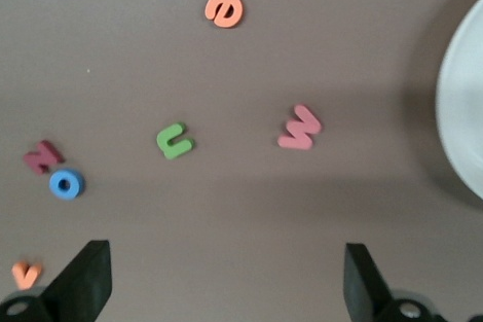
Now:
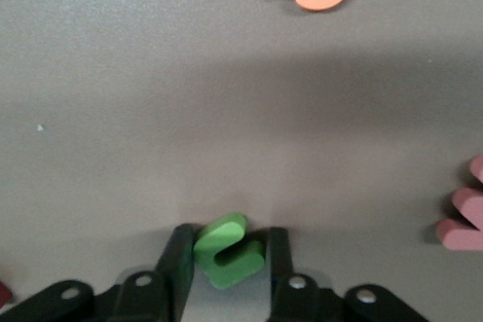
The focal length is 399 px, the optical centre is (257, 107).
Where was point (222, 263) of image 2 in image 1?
[170, 145]
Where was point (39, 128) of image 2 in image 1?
[88, 70]
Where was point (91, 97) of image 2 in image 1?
[115, 57]
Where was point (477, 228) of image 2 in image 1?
[294, 137]
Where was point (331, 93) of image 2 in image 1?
[229, 66]
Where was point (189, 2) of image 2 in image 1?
[166, 17]
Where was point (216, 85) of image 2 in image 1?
[176, 57]
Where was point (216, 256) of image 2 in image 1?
[168, 141]
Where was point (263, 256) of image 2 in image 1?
[191, 143]
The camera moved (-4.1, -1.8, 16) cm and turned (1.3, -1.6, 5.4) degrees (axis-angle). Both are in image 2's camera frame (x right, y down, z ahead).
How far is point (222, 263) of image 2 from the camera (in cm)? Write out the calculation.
In image 1: (170, 145)
Lens distortion: small
Corrected for the turn = (170, 145) rotated by (-1.3, 1.6, -5.4) degrees = (186, 161)
Disparity in y = 161 − 263 = -102 px
Pixels from centre = 161 − 107 = 54 px
Depth = (focal length × move down − pixels from centre × move ahead) ÷ disparity = (399 × (-1.8) − 54 × 16) ÷ (-102) = (-718.2 − 864) ÷ (-102) = -1582.2 ÷ (-102) = 15.5 cm
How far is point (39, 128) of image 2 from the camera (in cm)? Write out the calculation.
In image 1: (88, 70)
Lens distortion: small
Corrected for the turn = (88, 70) rotated by (-1.3, 1.6, -5.4) degrees = (99, 95)
Disparity in x = 99 − 39 = 60 px
Pixels from centre = 99 − 257 = -158 px
Depth = (focal length × move right − pixels from centre × move ahead) ÷ disparity = (399 × (-4.1) − (-158) × 16) ÷ 60 = (-1635.9 − (-2528)) ÷ 60 = 892.1 ÷ 60 = 14.9 cm
